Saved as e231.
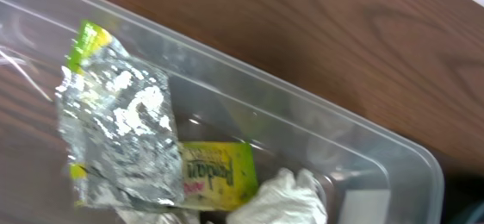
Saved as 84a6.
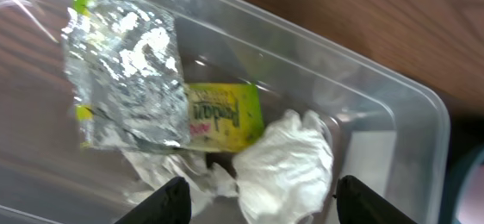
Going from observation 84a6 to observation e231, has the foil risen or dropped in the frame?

Dropped

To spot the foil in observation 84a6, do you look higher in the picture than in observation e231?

Yes

